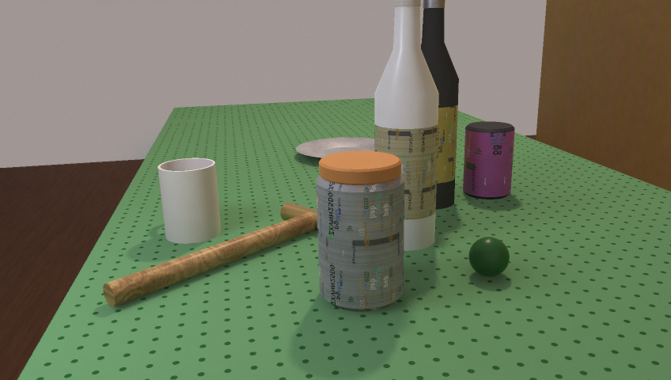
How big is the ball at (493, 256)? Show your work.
Actual span ≈ 4.2 cm
Endpoints: (468, 256), (509, 256)
Span in pixels = 509 - 468 = 41 px
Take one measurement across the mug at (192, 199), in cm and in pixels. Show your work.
Actual span ≈ 6.9 cm
Endpoints: (162, 203), (217, 197)
Span in pixels = sqrt((217 - 162)^2 + (203 - 197)^2) = 55 px
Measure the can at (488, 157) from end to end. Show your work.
Actual span ≈ 11.9 cm
Endpoints: (486, 199), (490, 121)
Span in pixels = sqrt((490 - 486)^2 + (199 - 121)^2) = 78 px
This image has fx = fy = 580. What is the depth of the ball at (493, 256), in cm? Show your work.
Distance from the camera = focal length * actual span / span in pixels = 580 * 4.2 / 41 = 59.4 cm
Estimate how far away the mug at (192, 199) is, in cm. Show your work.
Distance from the camera = focal length * actual span / span in pixels = 580 * 6.9 / 55 = 72.8 cm
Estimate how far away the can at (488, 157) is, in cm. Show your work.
Distance from the camera = focal length * actual span / span in pixels = 580 * 11.9 / 78 = 88.5 cm
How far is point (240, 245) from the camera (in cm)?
67.9
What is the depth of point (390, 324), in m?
0.535
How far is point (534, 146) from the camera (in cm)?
124.7
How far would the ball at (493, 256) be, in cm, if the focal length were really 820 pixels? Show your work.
Distance from the camera = focal length * actual span / span in pixels = 820 * 4.2 / 41 = 84.0 cm
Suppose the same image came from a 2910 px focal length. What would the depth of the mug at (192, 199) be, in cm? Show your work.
Distance from the camera = focal length * actual span / span in pixels = 2910 * 6.9 / 55 = 365.1 cm
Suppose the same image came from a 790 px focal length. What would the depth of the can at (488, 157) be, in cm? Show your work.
Distance from the camera = focal length * actual span / span in pixels = 790 * 11.9 / 78 = 120.5 cm
